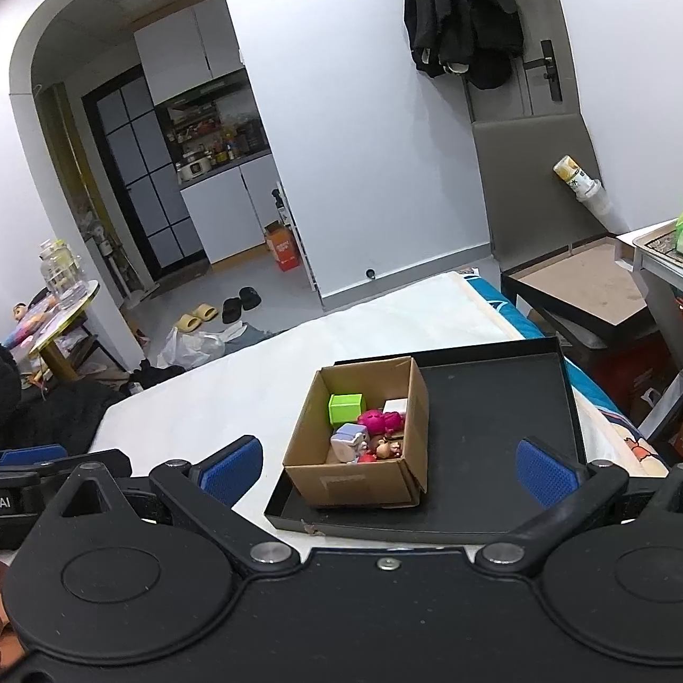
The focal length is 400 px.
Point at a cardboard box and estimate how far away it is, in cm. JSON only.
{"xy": [396, 480], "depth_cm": 44.3}
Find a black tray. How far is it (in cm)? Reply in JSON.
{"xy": [493, 394], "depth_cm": 61.4}
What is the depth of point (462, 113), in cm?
161.2
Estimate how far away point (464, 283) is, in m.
0.909
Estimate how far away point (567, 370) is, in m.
0.564
